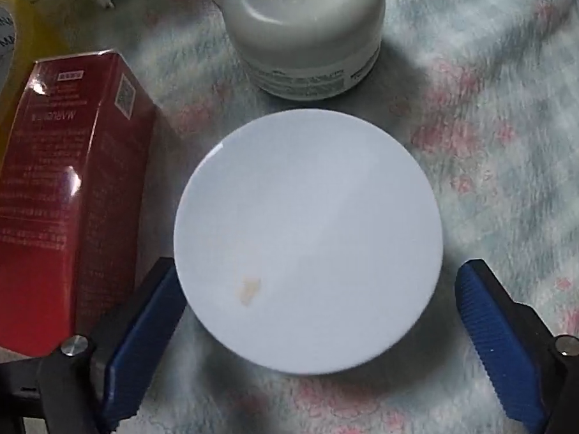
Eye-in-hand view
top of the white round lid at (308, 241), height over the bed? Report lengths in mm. 39 millimetres.
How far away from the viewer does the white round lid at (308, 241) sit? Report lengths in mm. 92 millimetres.
